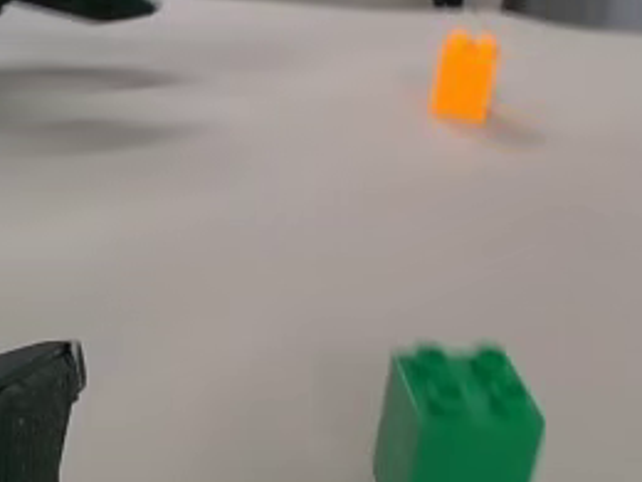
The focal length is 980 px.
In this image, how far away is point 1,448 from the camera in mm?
83

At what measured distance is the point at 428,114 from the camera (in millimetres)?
548

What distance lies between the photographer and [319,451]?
271mm

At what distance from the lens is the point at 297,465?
0.264 metres

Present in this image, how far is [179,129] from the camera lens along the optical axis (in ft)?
1.539
